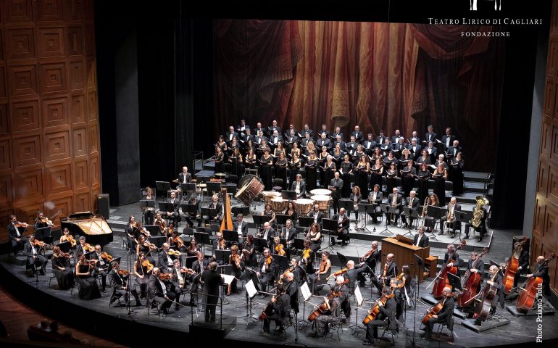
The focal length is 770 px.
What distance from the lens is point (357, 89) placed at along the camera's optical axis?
76.3 ft

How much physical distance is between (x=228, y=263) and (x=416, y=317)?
3.74 metres

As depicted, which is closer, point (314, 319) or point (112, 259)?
point (314, 319)

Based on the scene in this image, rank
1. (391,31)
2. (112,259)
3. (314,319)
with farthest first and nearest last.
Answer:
(391,31)
(112,259)
(314,319)

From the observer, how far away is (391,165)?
760 inches

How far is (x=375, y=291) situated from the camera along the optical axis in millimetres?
15320

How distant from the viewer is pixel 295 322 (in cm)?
1360

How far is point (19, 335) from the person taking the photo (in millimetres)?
10664

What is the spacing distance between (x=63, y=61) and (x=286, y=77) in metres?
7.56

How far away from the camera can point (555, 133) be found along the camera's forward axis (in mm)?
15398

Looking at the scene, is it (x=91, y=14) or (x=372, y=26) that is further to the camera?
(x=372, y=26)

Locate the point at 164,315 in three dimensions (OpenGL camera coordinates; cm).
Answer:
(-207, -256, -1405)

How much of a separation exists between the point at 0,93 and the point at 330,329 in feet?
30.4

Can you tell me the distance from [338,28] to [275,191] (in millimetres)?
6791

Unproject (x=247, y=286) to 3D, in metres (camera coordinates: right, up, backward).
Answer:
(-0.55, -1.94, -13.43)

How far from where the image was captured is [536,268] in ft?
46.3

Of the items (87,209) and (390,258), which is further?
(87,209)

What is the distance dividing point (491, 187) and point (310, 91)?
6649mm

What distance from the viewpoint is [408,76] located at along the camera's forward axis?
22734 mm

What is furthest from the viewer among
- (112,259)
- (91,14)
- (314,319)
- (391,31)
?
(391,31)

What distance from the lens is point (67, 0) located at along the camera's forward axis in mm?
18453

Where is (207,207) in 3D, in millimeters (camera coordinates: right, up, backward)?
(-1672, -789, -18156)

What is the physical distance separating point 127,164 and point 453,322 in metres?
10.6
